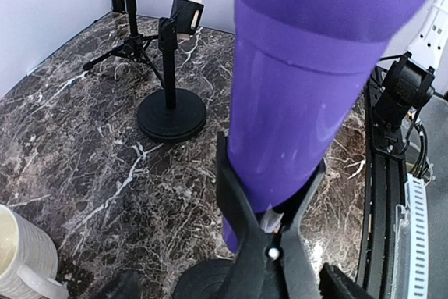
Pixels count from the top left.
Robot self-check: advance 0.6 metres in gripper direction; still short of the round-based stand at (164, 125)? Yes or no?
No
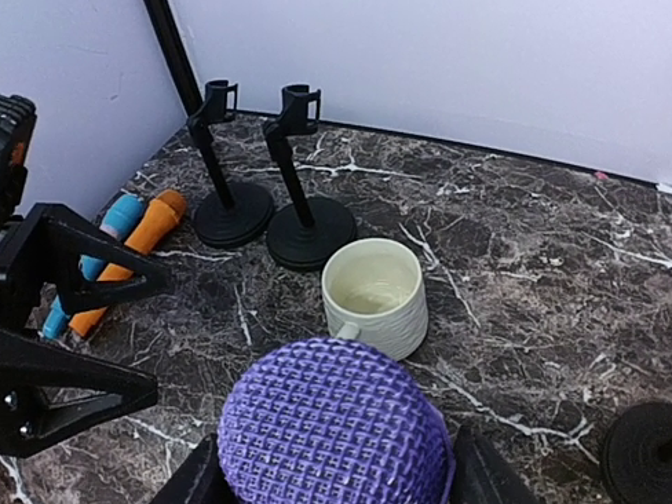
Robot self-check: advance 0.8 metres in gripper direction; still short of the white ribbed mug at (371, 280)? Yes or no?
No
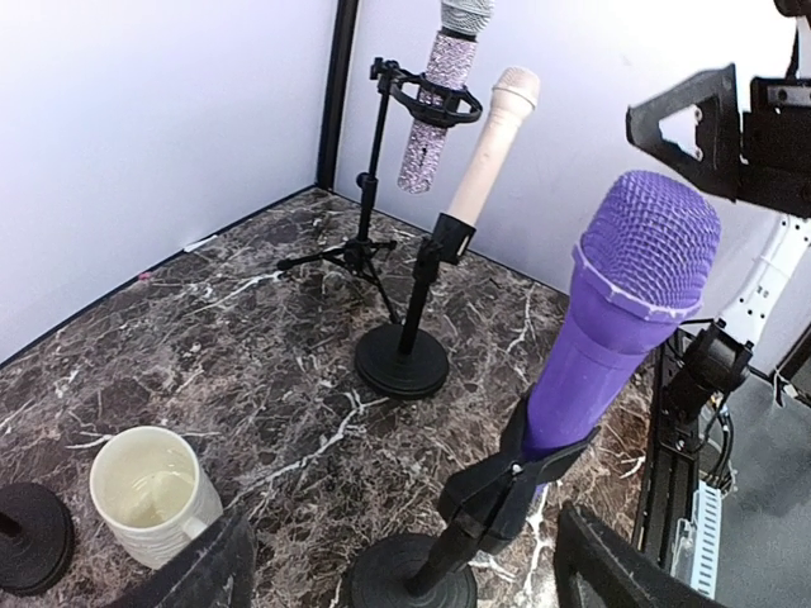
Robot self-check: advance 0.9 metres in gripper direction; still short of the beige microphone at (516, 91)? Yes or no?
No
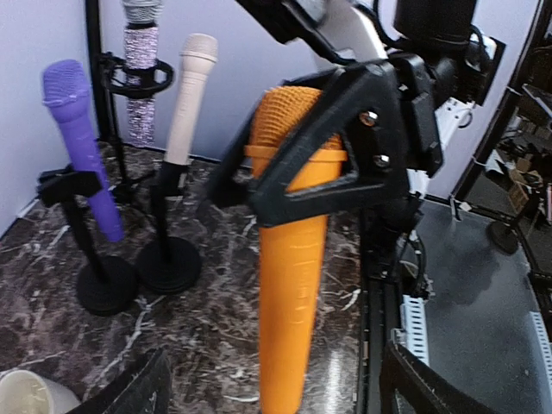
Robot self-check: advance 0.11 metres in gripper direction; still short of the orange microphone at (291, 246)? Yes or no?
No
